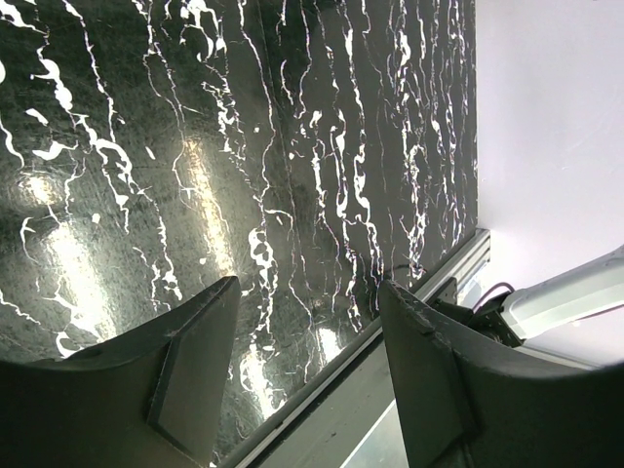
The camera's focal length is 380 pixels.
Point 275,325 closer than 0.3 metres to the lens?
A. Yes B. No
B.

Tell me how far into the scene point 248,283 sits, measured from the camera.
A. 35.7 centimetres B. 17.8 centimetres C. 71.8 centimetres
A.

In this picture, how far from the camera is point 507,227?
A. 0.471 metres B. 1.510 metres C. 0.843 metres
C.

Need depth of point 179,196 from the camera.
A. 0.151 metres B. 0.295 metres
B.

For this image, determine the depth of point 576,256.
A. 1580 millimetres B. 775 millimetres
B.

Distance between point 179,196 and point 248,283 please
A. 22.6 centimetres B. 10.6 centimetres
B.

